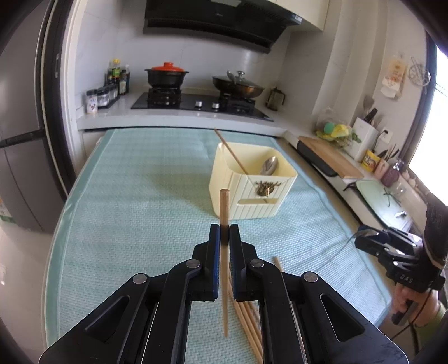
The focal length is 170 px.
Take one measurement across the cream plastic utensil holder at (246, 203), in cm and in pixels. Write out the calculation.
Real span ≈ 17.7 cm
Edge pixels: (247, 218), (258, 145)
Span in the image = √((258 − 247)² + (218 − 145)²) = 74 px
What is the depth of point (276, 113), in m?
1.108
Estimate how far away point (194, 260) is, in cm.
8.1
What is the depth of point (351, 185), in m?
0.494
